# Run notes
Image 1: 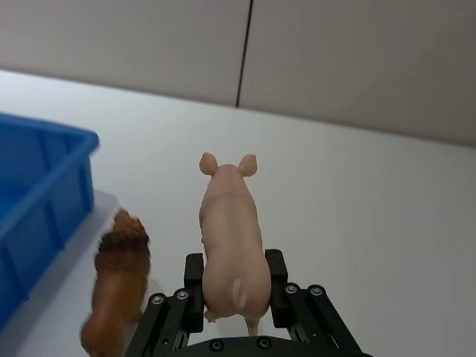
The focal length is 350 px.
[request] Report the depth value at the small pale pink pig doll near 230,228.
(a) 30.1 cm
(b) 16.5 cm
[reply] (b) 16.5 cm
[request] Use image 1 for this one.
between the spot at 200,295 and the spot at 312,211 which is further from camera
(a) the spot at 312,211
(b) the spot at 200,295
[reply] (a) the spot at 312,211
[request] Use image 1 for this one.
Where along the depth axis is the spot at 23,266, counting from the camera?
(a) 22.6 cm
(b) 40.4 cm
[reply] (a) 22.6 cm
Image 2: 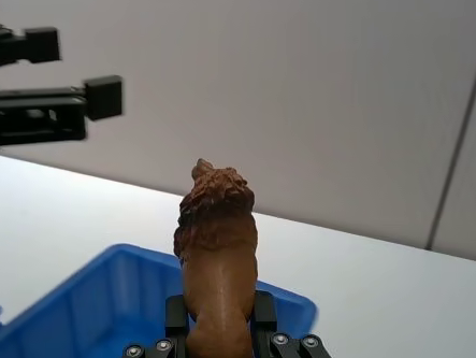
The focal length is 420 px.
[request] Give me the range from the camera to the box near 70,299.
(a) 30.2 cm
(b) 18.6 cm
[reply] (a) 30.2 cm
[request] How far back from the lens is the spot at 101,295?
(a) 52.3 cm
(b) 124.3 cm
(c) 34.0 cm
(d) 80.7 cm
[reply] (c) 34.0 cm
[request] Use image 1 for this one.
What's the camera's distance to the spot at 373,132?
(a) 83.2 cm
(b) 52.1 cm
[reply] (b) 52.1 cm
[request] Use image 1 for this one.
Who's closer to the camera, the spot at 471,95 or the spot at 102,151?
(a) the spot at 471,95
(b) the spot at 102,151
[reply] (b) the spot at 102,151
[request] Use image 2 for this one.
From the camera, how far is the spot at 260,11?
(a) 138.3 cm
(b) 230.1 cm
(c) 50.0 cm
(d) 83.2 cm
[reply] (c) 50.0 cm
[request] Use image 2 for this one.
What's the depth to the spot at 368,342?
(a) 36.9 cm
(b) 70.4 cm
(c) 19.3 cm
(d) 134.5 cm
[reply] (a) 36.9 cm
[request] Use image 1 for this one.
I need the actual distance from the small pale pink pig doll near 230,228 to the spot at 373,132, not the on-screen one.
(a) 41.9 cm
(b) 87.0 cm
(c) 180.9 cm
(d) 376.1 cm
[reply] (a) 41.9 cm
